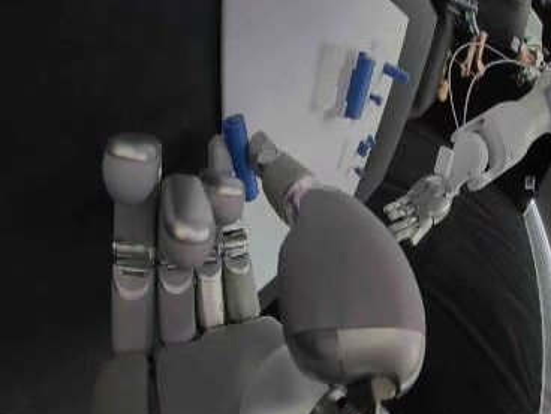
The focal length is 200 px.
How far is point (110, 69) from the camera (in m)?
0.08
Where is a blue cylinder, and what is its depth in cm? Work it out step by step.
Pixel: (357, 98)
Endpoints: (352, 119), (366, 54)
Size in the image = sqrt((366 - 352)^2 + (119 - 54)^2) = 66 px
Actual size: about 6.0 cm
Distance = focal length * actual size / size in the image = 200 * 6.0 / 66 = 18.2 cm
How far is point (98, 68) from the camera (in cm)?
7.3
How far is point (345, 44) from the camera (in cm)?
17.7
